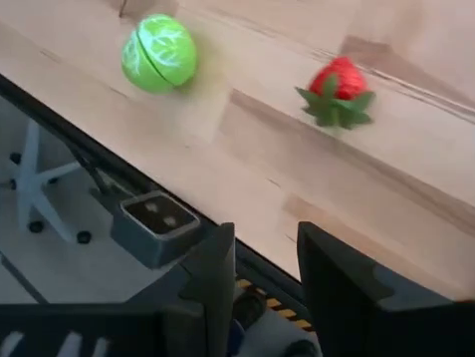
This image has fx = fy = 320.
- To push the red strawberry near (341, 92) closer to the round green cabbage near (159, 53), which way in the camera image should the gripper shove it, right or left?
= left
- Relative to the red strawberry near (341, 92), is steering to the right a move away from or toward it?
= toward
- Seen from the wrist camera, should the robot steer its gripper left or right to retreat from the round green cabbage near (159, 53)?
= right
